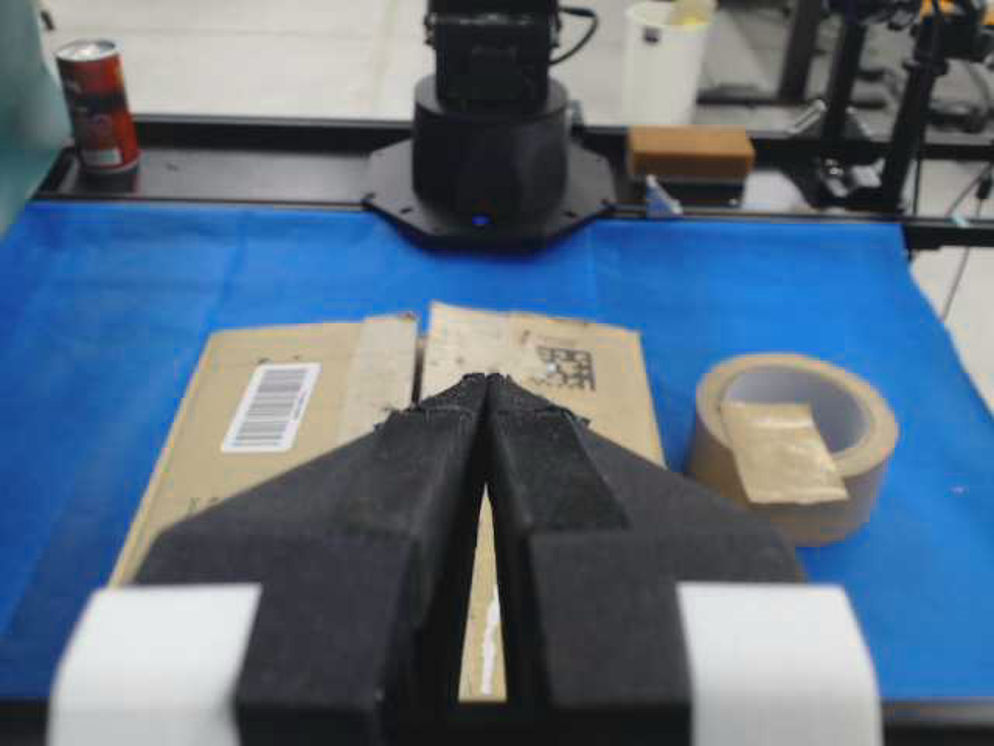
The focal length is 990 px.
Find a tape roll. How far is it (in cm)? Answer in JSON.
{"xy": [831, 505], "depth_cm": 49.1}
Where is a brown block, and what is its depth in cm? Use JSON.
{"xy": [690, 153], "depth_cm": 90.6}
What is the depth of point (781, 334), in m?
0.70
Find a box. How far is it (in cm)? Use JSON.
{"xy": [295, 390], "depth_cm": 41.5}
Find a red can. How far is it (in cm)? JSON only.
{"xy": [97, 101], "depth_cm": 88.5}
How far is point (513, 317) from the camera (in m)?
0.46
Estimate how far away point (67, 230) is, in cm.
77.8
